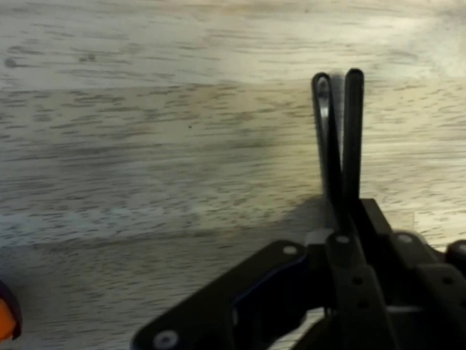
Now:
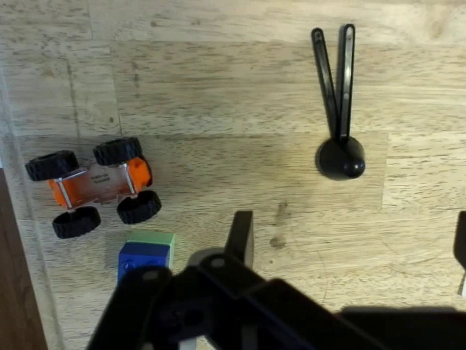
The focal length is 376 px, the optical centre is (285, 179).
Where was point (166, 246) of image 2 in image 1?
out of view
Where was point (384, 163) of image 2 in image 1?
hidden
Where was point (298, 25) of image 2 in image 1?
[262, 56]
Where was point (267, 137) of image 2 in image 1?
[224, 233]
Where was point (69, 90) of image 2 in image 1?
out of view
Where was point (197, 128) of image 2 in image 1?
[105, 227]
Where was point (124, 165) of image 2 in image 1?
out of view
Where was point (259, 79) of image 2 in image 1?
[204, 144]
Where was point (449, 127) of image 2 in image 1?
out of view
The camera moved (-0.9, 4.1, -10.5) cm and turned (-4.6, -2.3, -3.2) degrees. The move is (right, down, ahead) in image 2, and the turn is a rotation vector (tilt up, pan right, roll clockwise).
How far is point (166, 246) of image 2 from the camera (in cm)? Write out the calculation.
Match in image 1: out of view, so can't triangulate
Depth by eye ≈ 28.1 cm
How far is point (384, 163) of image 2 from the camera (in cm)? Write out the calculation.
Match in image 1: hidden, so can't triangulate
Depth by eye ≈ 29.9 cm
